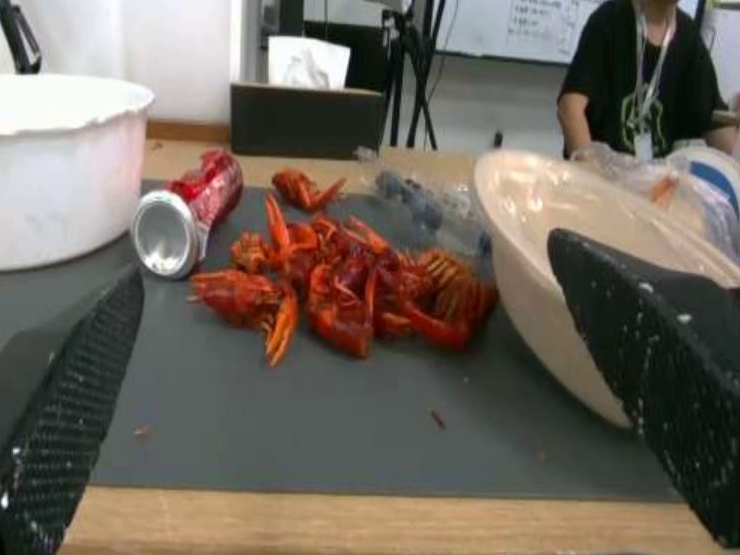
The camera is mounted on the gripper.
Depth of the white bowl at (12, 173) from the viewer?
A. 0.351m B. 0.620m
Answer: A
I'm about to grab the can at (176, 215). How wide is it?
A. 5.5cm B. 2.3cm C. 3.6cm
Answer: A
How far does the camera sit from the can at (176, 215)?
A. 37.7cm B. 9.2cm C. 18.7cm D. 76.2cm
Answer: A
